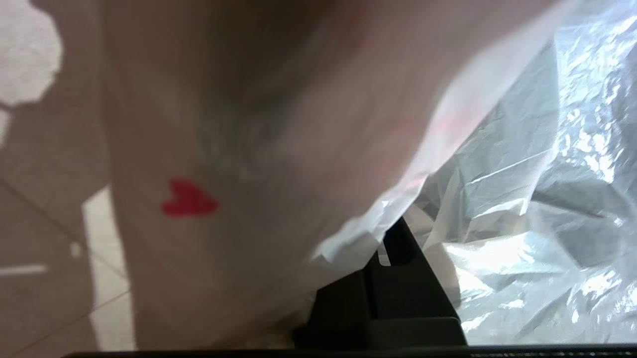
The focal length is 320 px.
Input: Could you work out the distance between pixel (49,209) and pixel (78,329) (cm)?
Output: Approx. 16.3 centimeters.
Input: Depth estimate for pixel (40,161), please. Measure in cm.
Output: Approx. 26.6 centimeters.
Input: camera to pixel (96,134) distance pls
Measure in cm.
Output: Approx. 26.9 centimeters.
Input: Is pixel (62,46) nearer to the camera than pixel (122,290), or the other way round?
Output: Pixel (62,46).
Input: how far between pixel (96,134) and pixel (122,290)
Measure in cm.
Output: Approx. 18.4 centimeters.
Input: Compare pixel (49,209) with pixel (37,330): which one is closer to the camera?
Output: Pixel (49,209).
